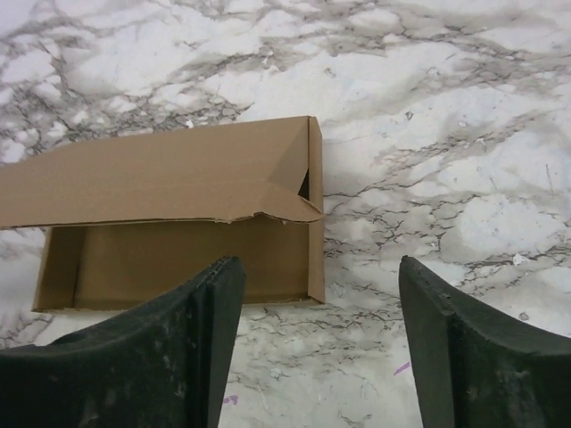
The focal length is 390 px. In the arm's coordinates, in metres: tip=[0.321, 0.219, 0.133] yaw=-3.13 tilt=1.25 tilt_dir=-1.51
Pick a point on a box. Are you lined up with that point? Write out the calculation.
Box: at (153, 202)
Where the gripper would land, going straight down: (355, 308)
Gap right in the image ≈ -0.062 m
Gap up in the image ≈ 0.023 m
Image right, in the arm's axes = (cos(yaw), sin(yaw)) = (cos(-3.13), sin(-3.13)) = (-1.000, -0.012)
Image up, in the arm's axes = (-sin(yaw), cos(yaw)) = (0.012, -1.000)
Move = gap right × image right + gap up × image up = -0.062 × (-1.000, -0.012) + 0.023 × (0.012, -1.000) = (0.062, -0.022) m
New position = tip + move = (0.321, 0.219) + (0.062, -0.022) = (0.383, 0.197) m
Length of the move = √(0.062² + (-0.022)²) = 0.066 m
Lined up (within 0.02 m)? 0.066 ≥ 0.02, so no
